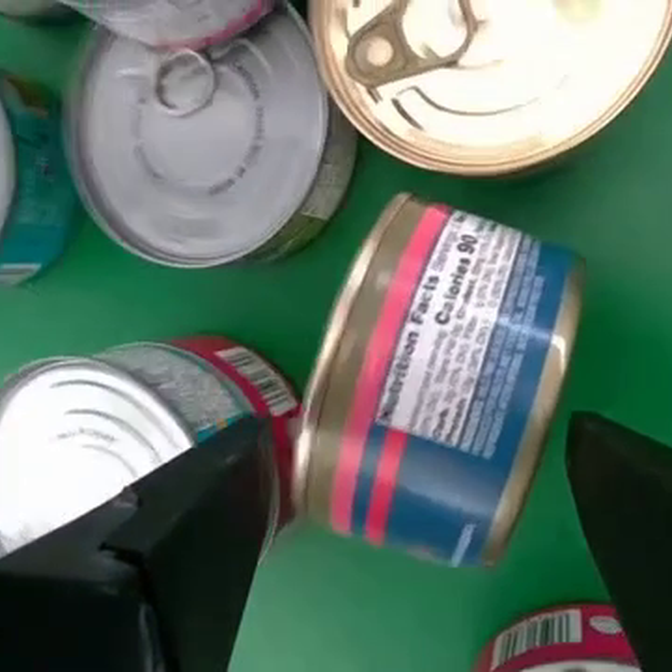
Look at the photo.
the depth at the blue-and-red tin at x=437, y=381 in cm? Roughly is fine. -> 10
